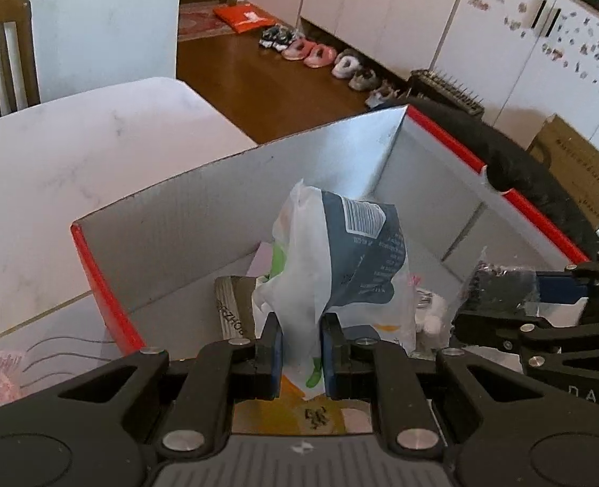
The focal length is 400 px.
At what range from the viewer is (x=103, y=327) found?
0.258m

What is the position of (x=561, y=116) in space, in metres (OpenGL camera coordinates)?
(1.085, 0.515, -1.331)

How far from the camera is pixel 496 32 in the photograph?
54.69 inches

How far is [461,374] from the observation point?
0.081m

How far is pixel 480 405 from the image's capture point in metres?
0.066

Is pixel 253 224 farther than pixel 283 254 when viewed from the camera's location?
Yes

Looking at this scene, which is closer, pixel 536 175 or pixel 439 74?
pixel 536 175

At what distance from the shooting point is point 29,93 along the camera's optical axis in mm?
792

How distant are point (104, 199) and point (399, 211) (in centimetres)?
27.8

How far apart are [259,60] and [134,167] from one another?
6.635 ft

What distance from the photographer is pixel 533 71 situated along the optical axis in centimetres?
134.5

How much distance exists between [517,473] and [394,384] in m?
0.036

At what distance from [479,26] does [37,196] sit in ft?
5.835

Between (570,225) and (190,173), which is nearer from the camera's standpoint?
(190,173)

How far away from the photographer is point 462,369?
0.083 meters

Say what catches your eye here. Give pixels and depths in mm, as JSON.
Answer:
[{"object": "white marble table", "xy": [13, 191], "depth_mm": 310}, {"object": "black bag", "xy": [503, 282], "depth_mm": 197}, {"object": "red-rimmed cardboard box", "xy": [220, 213], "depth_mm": 259}]

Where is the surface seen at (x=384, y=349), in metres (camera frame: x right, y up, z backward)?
(0.022, -0.027, -0.098)

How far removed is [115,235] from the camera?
8.03 inches
